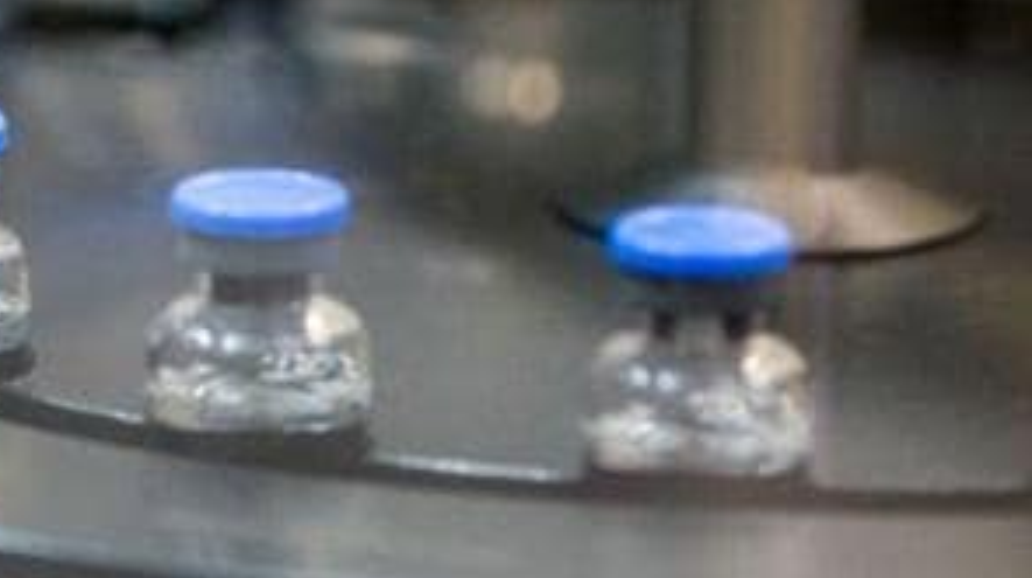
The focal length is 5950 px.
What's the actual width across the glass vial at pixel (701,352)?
approx. 2.3 cm
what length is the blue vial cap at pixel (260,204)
approx. 2.1 cm
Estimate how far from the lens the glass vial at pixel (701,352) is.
approx. 68.1 cm
